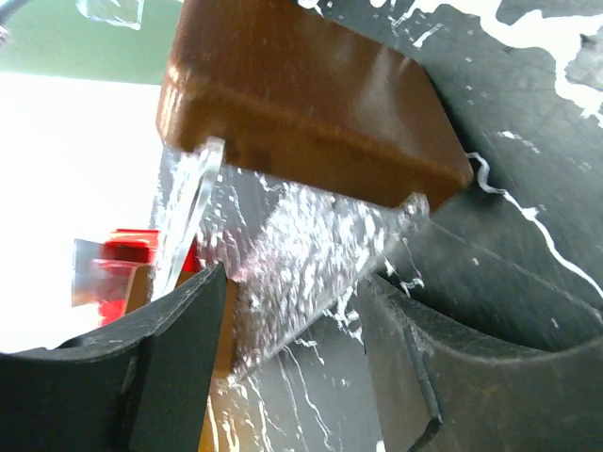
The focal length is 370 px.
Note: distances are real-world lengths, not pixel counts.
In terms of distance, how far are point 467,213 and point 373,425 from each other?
92mm

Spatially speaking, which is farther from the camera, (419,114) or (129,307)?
(129,307)

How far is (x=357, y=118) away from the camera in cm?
8.9

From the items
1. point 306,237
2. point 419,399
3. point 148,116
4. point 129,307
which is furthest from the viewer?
point 148,116

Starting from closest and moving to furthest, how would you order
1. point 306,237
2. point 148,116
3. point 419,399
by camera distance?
point 419,399, point 306,237, point 148,116

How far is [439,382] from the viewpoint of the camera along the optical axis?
6.6cm

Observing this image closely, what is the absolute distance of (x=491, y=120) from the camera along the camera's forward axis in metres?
0.104

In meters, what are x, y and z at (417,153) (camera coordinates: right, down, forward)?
(0.031, -0.019, 0.092)

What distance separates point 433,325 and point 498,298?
0.095ft

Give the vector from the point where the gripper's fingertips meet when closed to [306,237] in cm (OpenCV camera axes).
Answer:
(0.8, -1.4, 3.7)

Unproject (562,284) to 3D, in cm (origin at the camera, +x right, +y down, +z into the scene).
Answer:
(6.4, 1.4, 8.8)

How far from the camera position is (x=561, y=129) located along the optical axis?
8.8 cm

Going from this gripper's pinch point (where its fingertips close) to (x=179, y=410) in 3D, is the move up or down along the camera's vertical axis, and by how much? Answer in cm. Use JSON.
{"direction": "down", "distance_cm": 2.8}

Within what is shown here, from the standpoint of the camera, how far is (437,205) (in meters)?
0.104

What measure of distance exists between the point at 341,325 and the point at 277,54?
11.7cm

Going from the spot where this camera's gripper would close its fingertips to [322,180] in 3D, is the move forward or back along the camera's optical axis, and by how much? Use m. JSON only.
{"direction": "back", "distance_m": 0.056}

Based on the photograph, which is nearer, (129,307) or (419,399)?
(419,399)

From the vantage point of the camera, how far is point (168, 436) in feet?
0.285

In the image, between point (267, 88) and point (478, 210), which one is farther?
point (478, 210)

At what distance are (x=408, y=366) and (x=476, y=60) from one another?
0.089m

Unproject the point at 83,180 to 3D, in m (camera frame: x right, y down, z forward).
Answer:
(-0.357, -0.081, 0.619)

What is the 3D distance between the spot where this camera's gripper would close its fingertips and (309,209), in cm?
4.6

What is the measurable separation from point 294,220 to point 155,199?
488mm

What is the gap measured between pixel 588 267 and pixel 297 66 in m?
0.082

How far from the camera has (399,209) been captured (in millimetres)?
106

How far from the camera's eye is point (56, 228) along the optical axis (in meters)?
0.677

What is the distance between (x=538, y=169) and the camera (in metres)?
0.093
